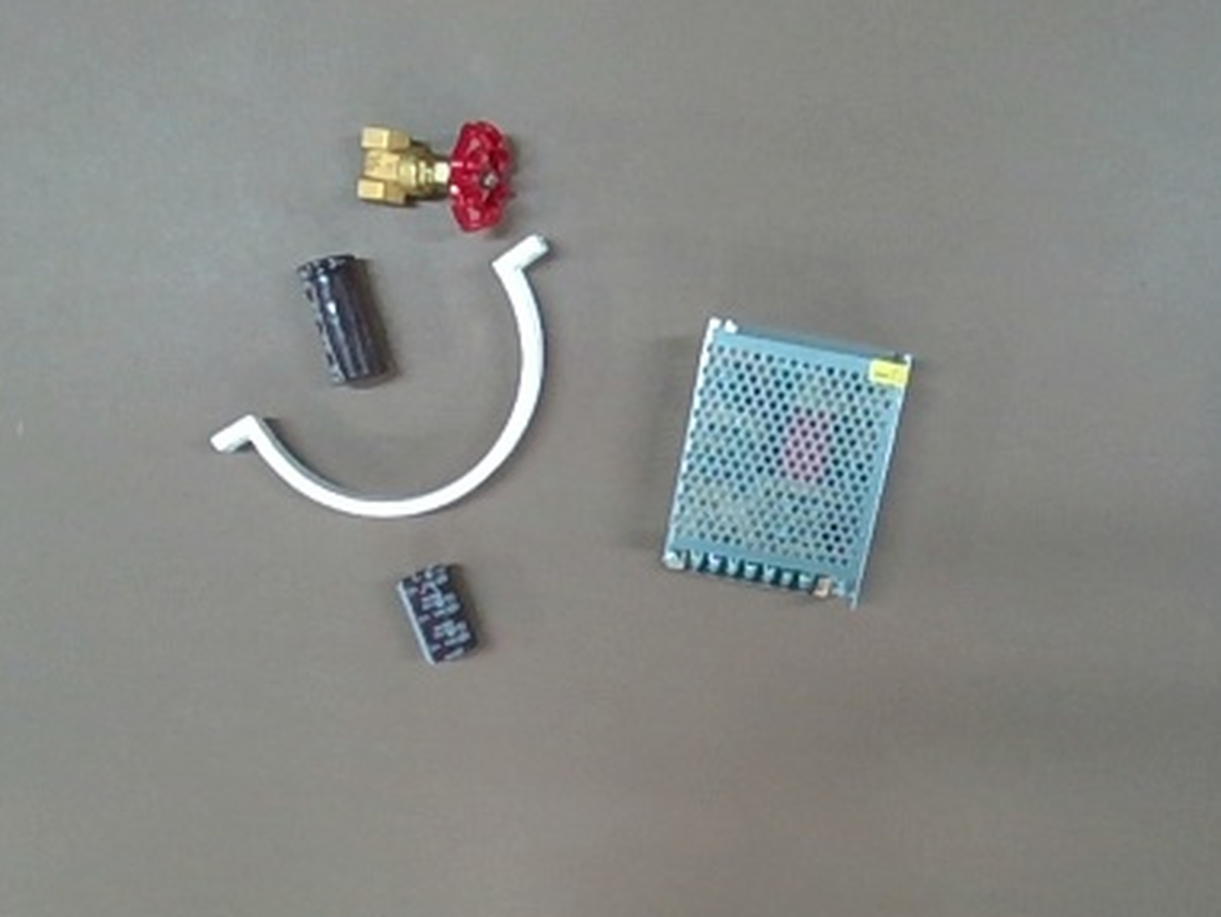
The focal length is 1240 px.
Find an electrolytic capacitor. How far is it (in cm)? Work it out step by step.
Position in the image: (337, 292)
Edges: (325, 256), (362, 382)
Size in the image = √((362 − 325)² + (382 − 256)²) = 131 px
True size ≈ 6.4 cm
Distance from the camera = focal length × true size / size in the image = 1240 × 6.4 / 131 = 60.6 cm
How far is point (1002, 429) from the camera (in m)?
0.64
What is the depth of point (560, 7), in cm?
60.9
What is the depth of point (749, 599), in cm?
66.4
